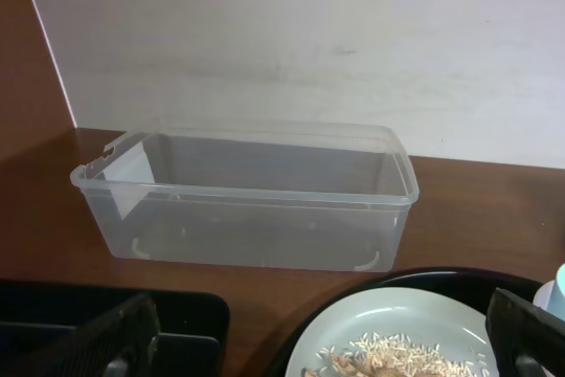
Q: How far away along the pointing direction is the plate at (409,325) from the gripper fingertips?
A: ~13.6 cm
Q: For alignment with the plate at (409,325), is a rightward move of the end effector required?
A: yes
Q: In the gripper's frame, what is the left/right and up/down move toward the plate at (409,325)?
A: right 7.2 cm, down 15.7 cm
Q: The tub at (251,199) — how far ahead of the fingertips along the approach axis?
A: ~18.5 cm
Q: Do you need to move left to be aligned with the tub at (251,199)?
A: yes
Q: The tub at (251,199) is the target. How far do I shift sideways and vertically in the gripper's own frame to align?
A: left 6.2 cm, down 6.3 cm
